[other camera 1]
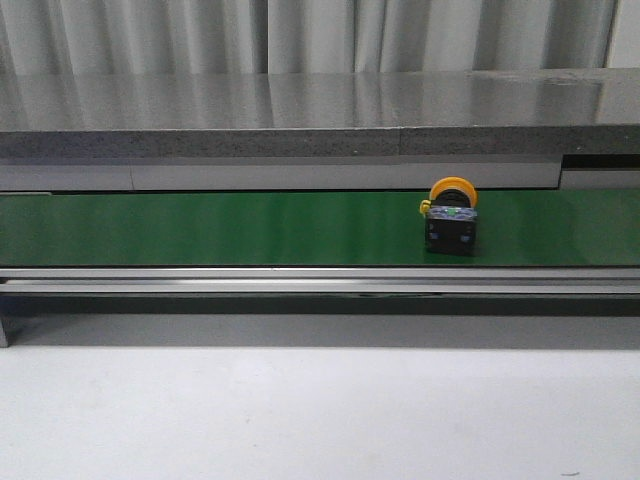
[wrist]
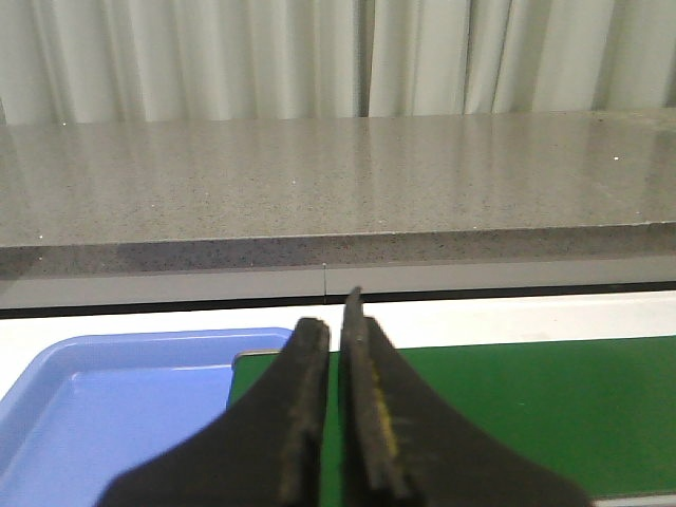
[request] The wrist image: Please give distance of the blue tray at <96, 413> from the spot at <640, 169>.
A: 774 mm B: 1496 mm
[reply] A
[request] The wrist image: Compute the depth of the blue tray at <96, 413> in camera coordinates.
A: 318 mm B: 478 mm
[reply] B
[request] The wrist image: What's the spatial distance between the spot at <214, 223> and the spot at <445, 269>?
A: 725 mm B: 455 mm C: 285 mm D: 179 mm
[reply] C
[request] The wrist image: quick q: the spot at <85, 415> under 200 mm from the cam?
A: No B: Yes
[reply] A
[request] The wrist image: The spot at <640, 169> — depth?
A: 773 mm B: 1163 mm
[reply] A
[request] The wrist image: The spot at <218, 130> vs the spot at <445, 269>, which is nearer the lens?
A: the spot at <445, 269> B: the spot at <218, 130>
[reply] A
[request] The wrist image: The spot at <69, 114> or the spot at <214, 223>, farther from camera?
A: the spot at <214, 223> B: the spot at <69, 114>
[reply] B
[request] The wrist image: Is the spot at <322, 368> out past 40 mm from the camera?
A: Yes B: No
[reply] A
